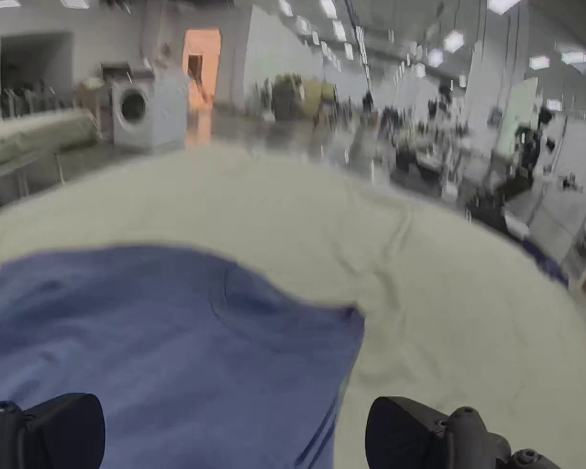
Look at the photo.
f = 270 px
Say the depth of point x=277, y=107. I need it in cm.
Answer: Relative to the camera, point x=277, y=107 sits at a depth of 621.5 cm.
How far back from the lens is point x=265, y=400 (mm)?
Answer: From the lens, point x=265, y=400 is about 203 mm away.
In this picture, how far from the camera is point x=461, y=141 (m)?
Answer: From the viewpoint of this photo, point x=461, y=141 is 3.357 m away.
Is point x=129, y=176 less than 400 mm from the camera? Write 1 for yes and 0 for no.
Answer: 0
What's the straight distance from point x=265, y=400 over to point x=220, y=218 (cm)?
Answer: As the crow flies, point x=265, y=400 to point x=220, y=218 is 34.1 cm.
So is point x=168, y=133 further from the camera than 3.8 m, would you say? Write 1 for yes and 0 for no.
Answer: 0
